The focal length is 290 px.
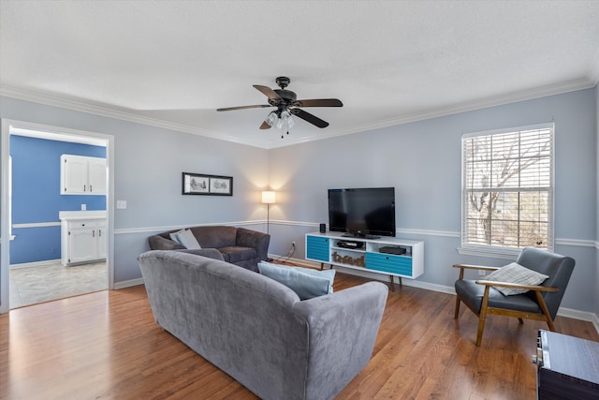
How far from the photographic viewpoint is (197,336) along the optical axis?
2205 millimetres

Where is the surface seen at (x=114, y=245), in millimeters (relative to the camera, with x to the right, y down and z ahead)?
(-2579, 640, 3986)

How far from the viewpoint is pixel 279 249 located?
594cm

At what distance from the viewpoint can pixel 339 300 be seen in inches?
61.9

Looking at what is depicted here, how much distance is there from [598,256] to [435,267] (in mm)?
1606

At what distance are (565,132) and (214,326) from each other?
3985 mm

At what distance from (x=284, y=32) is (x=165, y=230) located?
361 centimetres

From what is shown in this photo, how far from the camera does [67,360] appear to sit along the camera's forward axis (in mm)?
2223

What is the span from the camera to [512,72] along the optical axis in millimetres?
2766

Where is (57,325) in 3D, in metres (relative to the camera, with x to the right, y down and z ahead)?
(-2.40, 1.24, 2.83)

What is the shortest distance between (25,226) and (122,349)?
4580 mm

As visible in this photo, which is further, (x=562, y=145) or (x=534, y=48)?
(x=562, y=145)

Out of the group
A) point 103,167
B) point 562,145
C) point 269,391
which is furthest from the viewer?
point 103,167

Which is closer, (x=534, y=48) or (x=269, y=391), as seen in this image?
(x=269, y=391)

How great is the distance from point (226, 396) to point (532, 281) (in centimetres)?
263

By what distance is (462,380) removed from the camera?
2008 millimetres

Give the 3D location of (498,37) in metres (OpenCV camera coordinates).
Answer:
(1.51, -1.23, 2.17)

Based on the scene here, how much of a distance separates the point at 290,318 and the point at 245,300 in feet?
1.18

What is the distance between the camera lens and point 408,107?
148 inches

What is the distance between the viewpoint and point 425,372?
211cm

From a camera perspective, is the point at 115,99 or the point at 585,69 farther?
the point at 115,99

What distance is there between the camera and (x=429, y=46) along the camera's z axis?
2285 millimetres

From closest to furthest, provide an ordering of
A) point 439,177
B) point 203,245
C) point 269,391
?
point 269,391 → point 439,177 → point 203,245
